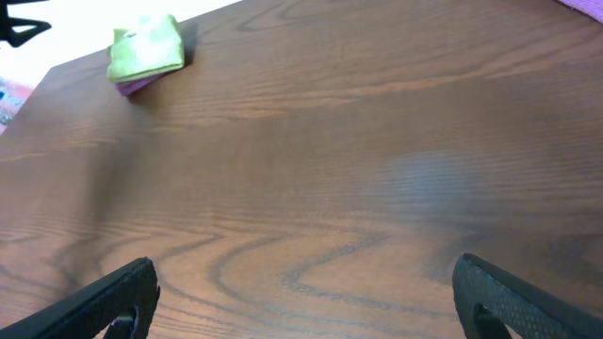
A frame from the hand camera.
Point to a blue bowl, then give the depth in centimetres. I don't see any blue bowl in this image.
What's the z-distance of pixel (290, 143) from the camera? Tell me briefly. The depth is 40.1 centimeters.
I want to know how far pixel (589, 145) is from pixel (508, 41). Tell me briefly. Somewhere around 15.3 centimeters.
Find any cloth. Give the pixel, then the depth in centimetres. (146, 44), 60.9 centimeters
